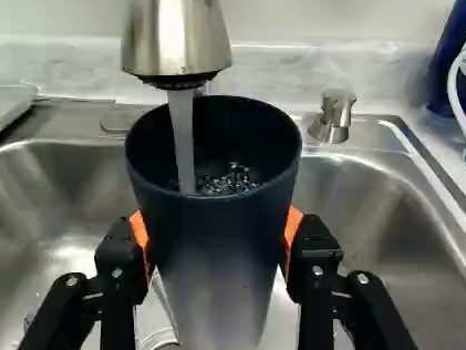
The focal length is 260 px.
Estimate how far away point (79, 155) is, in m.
0.366
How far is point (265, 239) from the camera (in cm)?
10.9
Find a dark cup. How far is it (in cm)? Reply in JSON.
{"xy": [210, 265], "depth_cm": 11.4}
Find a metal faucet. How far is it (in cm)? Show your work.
Location: (329, 126)
Edges: (325, 142), (340, 89)
Apparent size = √((340 − 325)² + (142 − 89)²) = 55 px
Real size ≈ 6.8 cm
Distance = focal length × real size ÷ apparent size = 260 × 6.8 ÷ 55 = 32.1 cm
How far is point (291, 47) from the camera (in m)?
0.378
